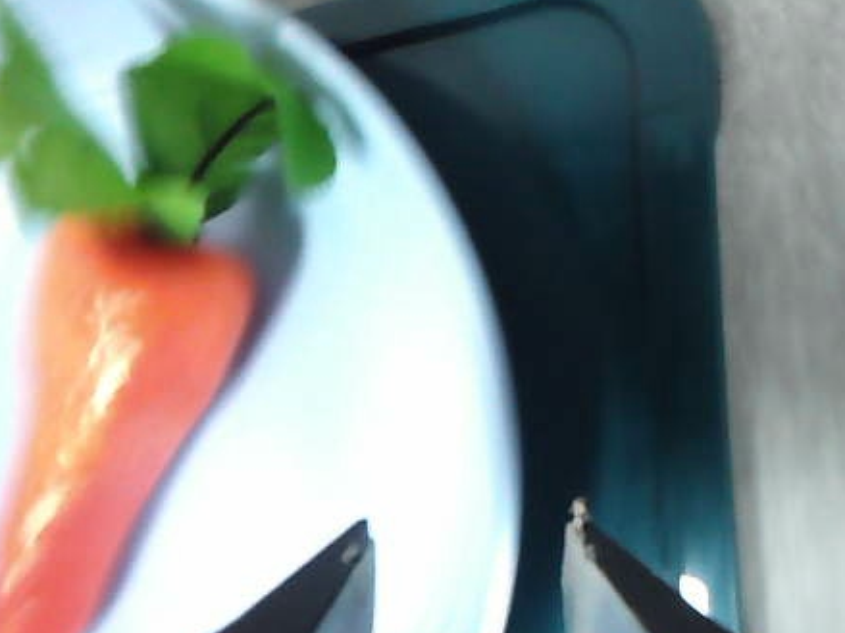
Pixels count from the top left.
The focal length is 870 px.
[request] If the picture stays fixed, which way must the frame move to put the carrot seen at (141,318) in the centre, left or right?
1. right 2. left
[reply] 2
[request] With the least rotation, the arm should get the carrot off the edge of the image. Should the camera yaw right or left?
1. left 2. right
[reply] 2
